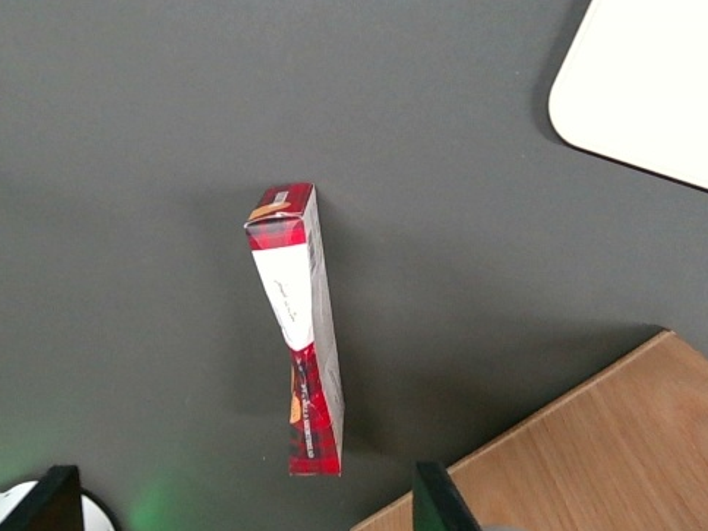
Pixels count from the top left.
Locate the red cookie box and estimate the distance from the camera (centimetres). 302,325, 39.0 centimetres
